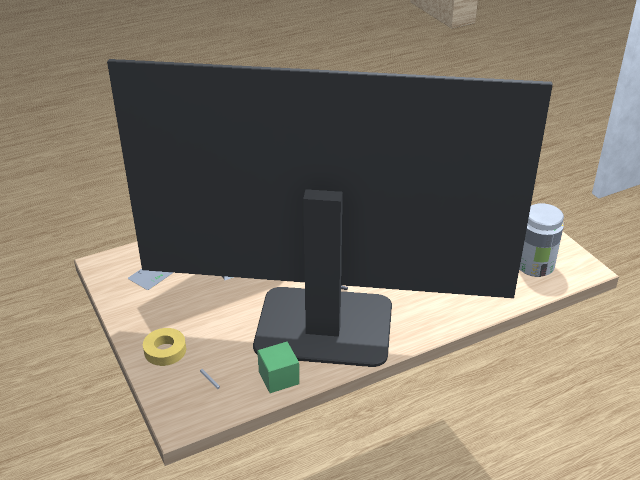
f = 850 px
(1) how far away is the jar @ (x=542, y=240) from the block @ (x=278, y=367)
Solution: 0.5 metres.
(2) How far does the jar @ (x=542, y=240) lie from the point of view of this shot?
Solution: 1.5 metres.
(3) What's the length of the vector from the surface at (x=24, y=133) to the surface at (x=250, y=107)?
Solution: 2.8 metres.
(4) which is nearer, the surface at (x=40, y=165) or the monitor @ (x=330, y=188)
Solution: The monitor @ (x=330, y=188).
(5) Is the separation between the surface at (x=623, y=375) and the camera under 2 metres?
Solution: No.
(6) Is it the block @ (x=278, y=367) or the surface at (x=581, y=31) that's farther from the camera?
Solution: The surface at (x=581, y=31).
